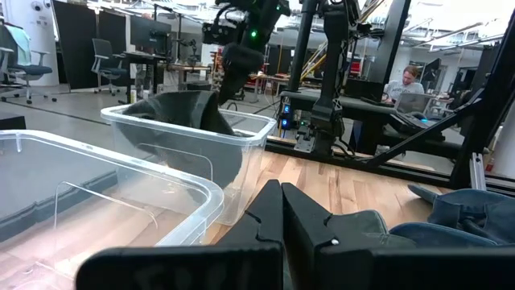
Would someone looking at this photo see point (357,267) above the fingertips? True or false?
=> False
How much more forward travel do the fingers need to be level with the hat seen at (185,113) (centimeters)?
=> Approx. 39.0 centimeters
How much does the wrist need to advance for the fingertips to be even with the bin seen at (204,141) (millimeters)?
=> Approx. 276 millimeters
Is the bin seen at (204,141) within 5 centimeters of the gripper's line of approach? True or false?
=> False
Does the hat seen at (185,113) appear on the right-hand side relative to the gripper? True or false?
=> False
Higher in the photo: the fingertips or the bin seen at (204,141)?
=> The bin seen at (204,141)
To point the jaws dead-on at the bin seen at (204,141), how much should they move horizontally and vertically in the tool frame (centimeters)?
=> 9.4 centimeters to the left; 7.0 centimeters down
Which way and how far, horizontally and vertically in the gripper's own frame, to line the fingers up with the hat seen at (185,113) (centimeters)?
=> 15.3 centimeters to the left; 5.2 centimeters down
